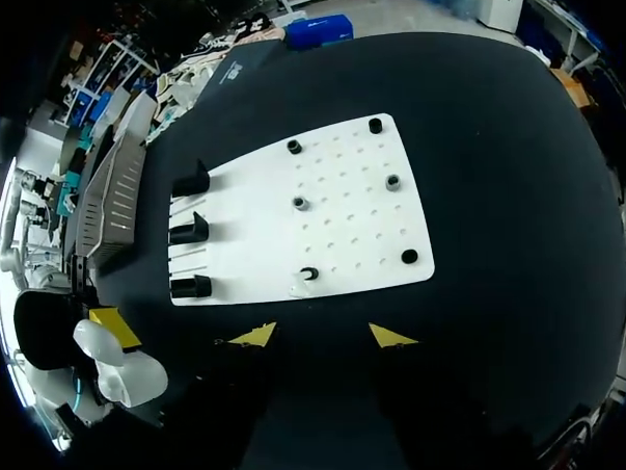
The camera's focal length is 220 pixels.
closest to lens, the spot at (216, 112) or the spot at (243, 249) ... the spot at (243, 249)
range to the spot at (238, 165) ... 230 mm
the spot at (216, 112) to the spot at (497, 197) straight line ... 383 mm
camera range to the spot at (497, 197) ... 144 mm
viewer distance to the spot at (304, 283) ... 182 mm
